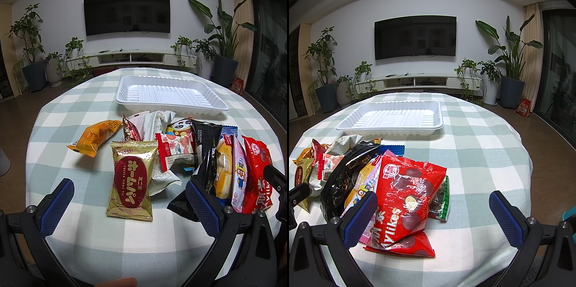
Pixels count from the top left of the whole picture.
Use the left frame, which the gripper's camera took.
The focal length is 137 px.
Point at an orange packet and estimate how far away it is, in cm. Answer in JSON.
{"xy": [96, 137], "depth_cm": 19.2}
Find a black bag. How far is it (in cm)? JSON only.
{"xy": [209, 155], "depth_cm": 14.2}
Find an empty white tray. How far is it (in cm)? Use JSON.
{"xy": [171, 95], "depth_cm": 36.1}
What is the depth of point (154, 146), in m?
0.145
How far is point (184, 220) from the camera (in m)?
0.129
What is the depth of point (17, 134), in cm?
110.7
